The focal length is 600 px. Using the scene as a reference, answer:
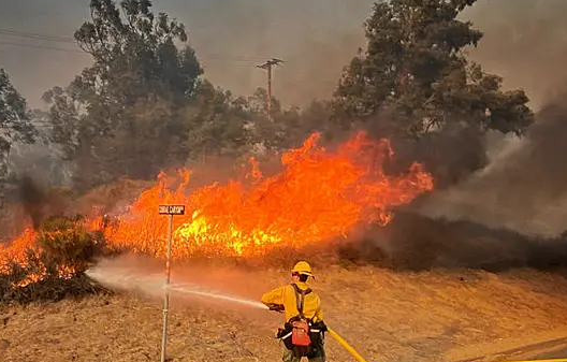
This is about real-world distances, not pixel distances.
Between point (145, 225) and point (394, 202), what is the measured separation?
33.2 feet

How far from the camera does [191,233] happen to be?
62.4 ft

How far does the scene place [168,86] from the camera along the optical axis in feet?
169

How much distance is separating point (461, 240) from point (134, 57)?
3353cm

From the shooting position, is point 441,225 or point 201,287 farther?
point 441,225

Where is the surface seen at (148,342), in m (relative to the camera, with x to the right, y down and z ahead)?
(-2.45, 2.93, 10.81)

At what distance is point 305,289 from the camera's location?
814cm

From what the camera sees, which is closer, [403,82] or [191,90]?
[403,82]

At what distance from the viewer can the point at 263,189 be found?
21.0 meters

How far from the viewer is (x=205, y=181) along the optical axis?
23611mm

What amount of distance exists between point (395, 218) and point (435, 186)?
157 inches

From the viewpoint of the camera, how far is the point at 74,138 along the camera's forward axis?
4860 cm

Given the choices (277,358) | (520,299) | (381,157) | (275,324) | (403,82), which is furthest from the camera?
(403,82)

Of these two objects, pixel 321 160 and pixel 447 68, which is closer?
pixel 321 160

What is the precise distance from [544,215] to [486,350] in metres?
20.4

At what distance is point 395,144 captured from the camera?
86.3 feet

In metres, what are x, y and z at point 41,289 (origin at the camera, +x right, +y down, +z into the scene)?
(-5.35, 2.40, 13.12)

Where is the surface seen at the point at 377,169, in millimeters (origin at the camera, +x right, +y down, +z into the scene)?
(3634, -458, 23118)

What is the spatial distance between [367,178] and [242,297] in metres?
9.00

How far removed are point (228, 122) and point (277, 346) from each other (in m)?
30.0

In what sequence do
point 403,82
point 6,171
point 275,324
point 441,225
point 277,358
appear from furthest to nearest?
point 6,171
point 403,82
point 441,225
point 275,324
point 277,358

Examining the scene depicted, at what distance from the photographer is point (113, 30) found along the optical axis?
50604 millimetres

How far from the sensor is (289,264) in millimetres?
18382
